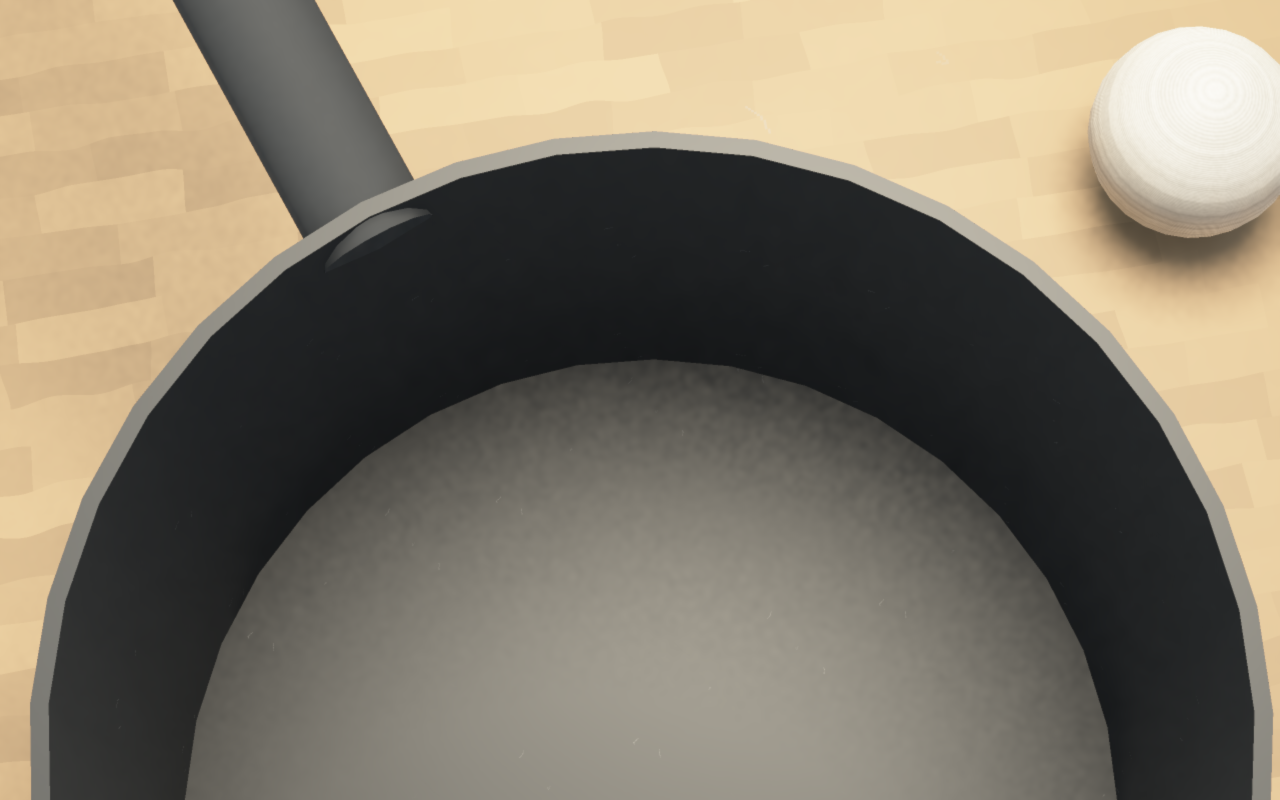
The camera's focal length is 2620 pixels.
Distance between the ball near <1189, 132> and pixel <647, 122> please
Reply in plain English.
Estimated: 119 mm.

Distance between pixel <557, 683> and pixel <355, 86> please
Reply in plain English.
Estimated: 142 mm.

Distance between pixel <98, 595> and pixel <42, 746> please
Reply in plain English.
Estimated: 33 mm.

Distance between pixel <362, 70> and pixel <842, 339> please
Reply in plain English.
Estimated: 133 mm.

Which object, pixel <557, 683> or pixel <98, 595>, has more distance to the camera? Reply in plain English.
Pixel <557, 683> is more distant.

Need depth of pixel <42, 746> from the camera. Reply in plain English.
It's 419 mm away.

